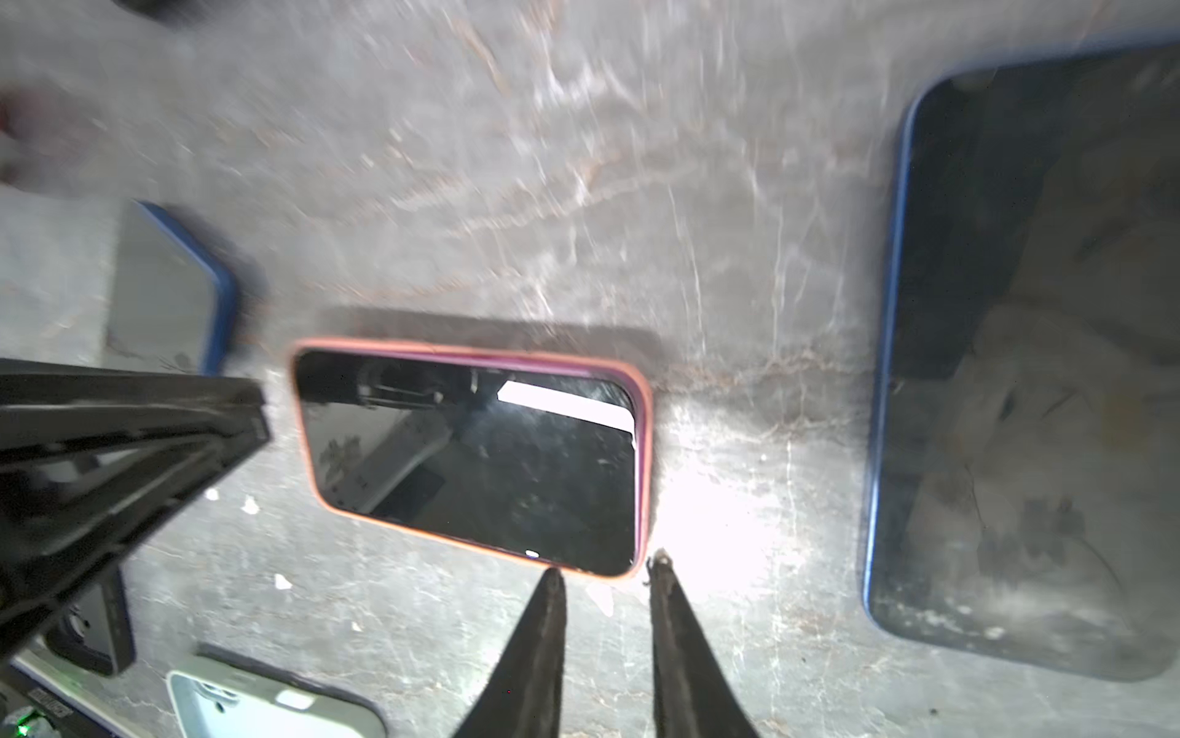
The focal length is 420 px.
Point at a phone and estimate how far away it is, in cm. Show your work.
Location: (469, 447)
Endpoints: (461, 544), (477, 349)
Span in the image = sqrt((477 - 461)**2 + (544 - 349)**2) = 196 px
Real span ~ 7.5 cm
Distance from the camera = focal length * real span / span in the image = 420 * 7.5 / 196 = 16.1 cm
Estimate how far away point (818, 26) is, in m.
0.112
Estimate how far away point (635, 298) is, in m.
0.139
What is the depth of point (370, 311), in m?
0.172
